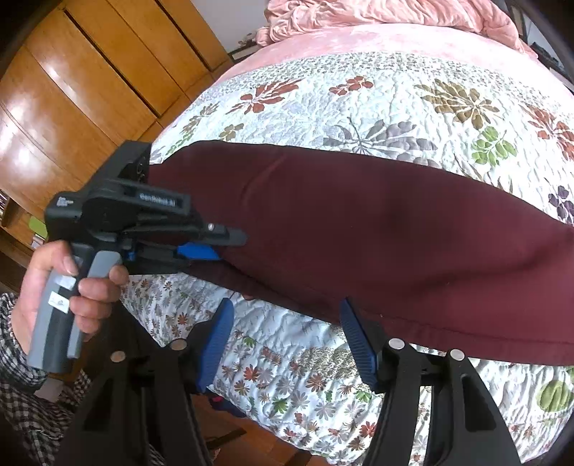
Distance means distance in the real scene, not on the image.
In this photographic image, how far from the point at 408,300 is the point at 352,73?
1.338 feet

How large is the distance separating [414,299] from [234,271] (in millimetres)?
159

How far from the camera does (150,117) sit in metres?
1.283

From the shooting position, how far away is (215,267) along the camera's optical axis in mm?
217

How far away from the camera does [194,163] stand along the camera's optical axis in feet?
1.058

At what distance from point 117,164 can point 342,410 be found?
10.38 inches

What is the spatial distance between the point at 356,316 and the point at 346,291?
0.217 ft

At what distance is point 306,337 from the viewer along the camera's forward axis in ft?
0.503

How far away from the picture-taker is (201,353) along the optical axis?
7.1 centimetres

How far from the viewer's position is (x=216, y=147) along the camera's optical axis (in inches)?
12.35

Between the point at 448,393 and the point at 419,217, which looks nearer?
the point at 448,393

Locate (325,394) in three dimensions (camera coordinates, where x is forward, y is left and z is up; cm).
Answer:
(12.5, -2.6, -10.4)

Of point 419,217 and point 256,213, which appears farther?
point 256,213

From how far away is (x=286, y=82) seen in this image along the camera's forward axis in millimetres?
391

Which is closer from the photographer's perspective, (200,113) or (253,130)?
(253,130)

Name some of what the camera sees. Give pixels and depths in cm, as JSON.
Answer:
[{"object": "bed", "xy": [359, 108], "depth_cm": 25.6}]

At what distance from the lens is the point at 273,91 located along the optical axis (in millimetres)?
384

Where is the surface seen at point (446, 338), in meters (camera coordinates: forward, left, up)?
(0.112, -0.110, -0.065)
